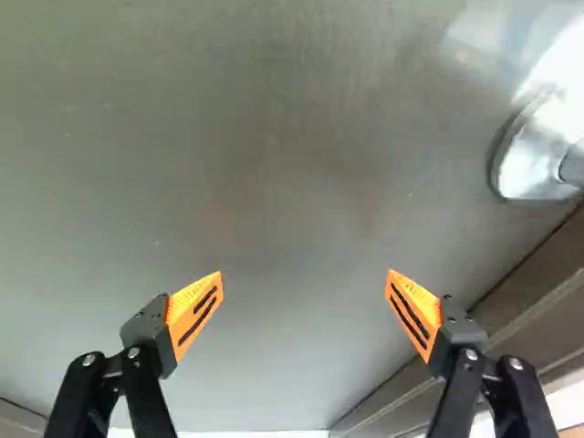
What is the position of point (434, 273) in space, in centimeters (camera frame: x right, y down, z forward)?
(13.3, 4.5, 21.4)

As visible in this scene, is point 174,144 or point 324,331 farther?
point 324,331

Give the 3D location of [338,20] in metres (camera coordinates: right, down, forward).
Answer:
(0.018, -0.095, 0.098)

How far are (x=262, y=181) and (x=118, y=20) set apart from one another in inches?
3.93

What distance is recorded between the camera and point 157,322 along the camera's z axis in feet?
0.364

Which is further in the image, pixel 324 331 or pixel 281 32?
pixel 324 331

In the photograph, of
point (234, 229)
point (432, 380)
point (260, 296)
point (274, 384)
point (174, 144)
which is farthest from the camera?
point (274, 384)

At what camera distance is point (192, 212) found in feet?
0.525

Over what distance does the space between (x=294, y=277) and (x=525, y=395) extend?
0.528 feet

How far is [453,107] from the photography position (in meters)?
0.122

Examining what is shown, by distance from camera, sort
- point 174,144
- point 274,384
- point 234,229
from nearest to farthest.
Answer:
point 174,144 → point 234,229 → point 274,384

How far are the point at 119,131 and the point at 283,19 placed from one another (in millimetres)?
107

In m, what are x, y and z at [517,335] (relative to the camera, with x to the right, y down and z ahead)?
(0.220, 0.108, 0.213)

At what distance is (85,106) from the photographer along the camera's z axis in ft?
0.377

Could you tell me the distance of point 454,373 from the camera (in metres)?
0.096

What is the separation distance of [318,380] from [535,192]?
412 mm

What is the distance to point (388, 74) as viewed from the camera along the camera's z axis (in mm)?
112

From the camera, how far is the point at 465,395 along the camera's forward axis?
0.087 m

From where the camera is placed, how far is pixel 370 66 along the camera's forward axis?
0.358 ft

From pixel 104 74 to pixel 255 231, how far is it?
122 millimetres

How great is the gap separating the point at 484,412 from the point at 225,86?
0.412 meters

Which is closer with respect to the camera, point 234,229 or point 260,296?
point 234,229

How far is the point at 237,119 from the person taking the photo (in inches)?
4.82
